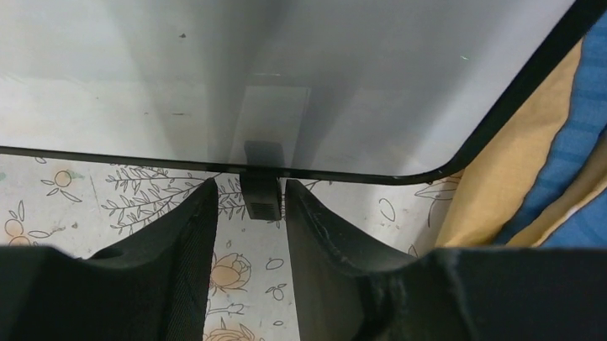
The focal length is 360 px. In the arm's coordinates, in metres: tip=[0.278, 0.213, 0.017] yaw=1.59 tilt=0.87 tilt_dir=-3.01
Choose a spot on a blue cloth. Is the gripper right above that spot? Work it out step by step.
Blue cloth: pixel (581, 131)
Where the gripper would land: (252, 188)
Gap right in the picture ≈ 0.117 m
Gap up in the picture ≈ 0.022 m
Picture right, in the arm's axes = (cos(yaw), sin(yaw)) = (cos(1.59), sin(1.59)) = (-0.019, 1.000)
Picture up, in the arm's axes = (-sin(yaw), cos(yaw)) = (-1.000, -0.019)
Move = gap right × picture right + gap up × picture up = 0.117 × (-0.019, 1.000) + 0.022 × (-1.000, -0.019) = (-0.024, 0.117) m
Goal = tip + move = (0.278, 0.213) + (-0.024, 0.117) = (0.254, 0.330) m
Distance to move = √((-0.024)² + 0.117²) = 0.119 m
Lined up (within 0.02 m)? 0.119 ≥ 0.02, so no
